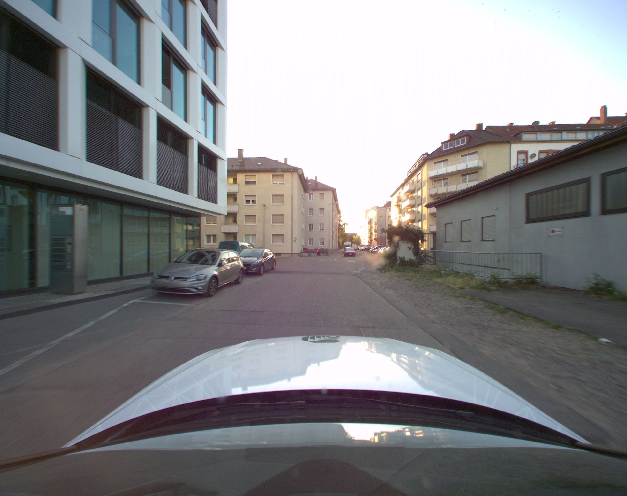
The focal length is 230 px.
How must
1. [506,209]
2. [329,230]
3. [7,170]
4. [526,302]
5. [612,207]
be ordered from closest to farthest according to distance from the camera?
[526,302], [7,170], [612,207], [506,209], [329,230]

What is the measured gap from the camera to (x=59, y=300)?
20.0 ft

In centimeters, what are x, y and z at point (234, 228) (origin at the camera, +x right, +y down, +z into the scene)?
(-1165, -252, 3264)

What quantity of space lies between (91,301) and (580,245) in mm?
13193

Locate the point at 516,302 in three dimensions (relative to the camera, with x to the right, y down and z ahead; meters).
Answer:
(4.51, 1.25, 5.34)

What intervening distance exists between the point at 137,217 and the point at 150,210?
37109mm

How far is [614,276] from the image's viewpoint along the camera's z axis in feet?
18.6

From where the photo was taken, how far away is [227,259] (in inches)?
354

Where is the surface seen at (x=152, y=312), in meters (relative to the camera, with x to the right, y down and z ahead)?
(-4.01, 1.57, 5.68)

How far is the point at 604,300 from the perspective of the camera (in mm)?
5442

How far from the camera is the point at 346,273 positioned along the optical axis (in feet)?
48.0

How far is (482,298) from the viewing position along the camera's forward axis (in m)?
5.91

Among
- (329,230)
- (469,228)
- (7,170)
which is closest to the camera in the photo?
(7,170)

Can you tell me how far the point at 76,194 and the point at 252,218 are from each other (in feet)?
82.9

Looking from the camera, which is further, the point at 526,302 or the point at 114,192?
the point at 114,192

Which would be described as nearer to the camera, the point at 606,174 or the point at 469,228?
the point at 606,174

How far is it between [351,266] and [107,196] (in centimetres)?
1512

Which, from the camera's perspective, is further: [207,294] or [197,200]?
[197,200]

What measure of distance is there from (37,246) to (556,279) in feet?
50.7

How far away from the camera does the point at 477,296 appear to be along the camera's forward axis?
6142 millimetres

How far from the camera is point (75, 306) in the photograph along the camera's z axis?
5.68 metres

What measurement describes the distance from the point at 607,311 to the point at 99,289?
1315 cm

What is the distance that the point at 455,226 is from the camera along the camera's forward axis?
12.3m
